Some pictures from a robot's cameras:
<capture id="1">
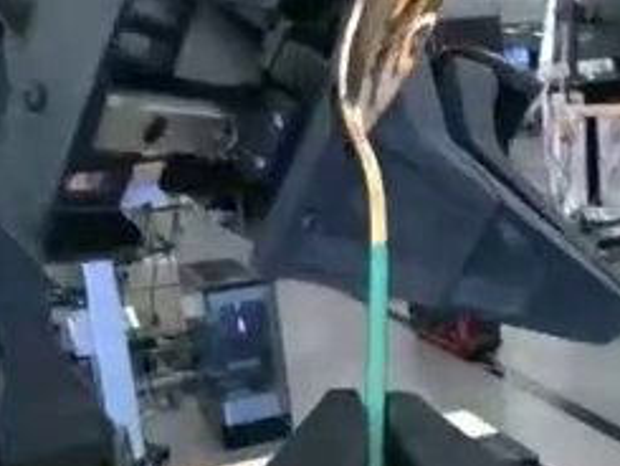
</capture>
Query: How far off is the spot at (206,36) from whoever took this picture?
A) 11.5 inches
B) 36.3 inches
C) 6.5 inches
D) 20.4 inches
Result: C) 6.5 inches
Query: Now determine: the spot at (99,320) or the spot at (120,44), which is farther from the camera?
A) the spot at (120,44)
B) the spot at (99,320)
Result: B) the spot at (99,320)
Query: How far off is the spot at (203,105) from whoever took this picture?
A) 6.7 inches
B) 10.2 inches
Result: A) 6.7 inches
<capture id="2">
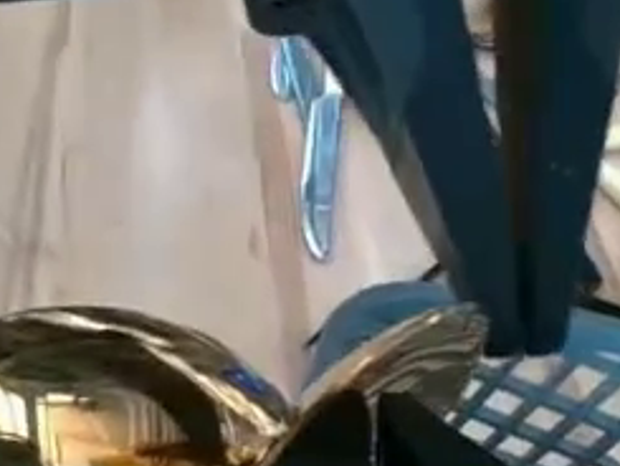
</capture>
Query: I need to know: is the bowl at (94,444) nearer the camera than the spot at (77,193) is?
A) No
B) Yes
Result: B) Yes
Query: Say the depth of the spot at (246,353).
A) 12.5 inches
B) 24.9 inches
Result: A) 12.5 inches
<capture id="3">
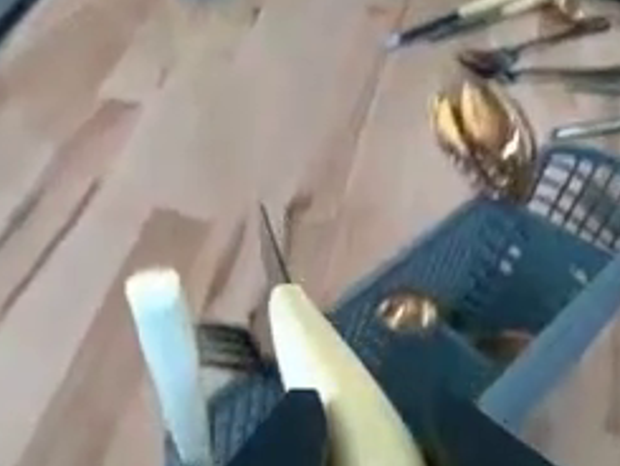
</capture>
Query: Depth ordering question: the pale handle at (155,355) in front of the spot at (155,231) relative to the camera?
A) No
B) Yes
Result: B) Yes
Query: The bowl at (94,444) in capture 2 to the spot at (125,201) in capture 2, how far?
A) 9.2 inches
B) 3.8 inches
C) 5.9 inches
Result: A) 9.2 inches
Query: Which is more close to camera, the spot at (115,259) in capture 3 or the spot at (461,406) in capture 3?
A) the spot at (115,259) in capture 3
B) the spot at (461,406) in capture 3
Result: B) the spot at (461,406) in capture 3
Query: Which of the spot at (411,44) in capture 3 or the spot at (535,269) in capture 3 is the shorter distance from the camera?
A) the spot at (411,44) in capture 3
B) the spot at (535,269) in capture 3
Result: B) the spot at (535,269) in capture 3
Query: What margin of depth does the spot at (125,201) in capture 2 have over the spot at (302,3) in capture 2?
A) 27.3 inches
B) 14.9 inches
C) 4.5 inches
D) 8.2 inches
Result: D) 8.2 inches
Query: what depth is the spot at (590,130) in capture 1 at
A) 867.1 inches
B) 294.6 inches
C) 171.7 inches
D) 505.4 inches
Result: C) 171.7 inches
